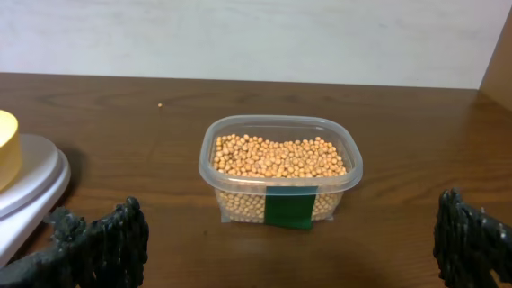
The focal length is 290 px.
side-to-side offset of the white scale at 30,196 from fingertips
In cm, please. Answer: Close to 23.5 centimetres to the left.
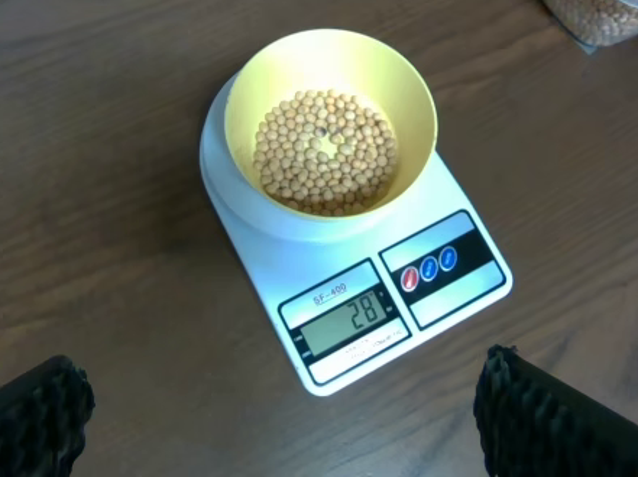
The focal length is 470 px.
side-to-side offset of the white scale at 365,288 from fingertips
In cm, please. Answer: Close to 5.1 centimetres to the right.
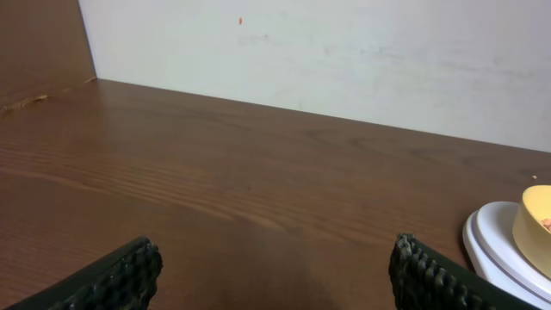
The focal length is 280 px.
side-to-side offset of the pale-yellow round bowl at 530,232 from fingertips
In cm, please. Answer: Close to 23.7 centimetres to the right.
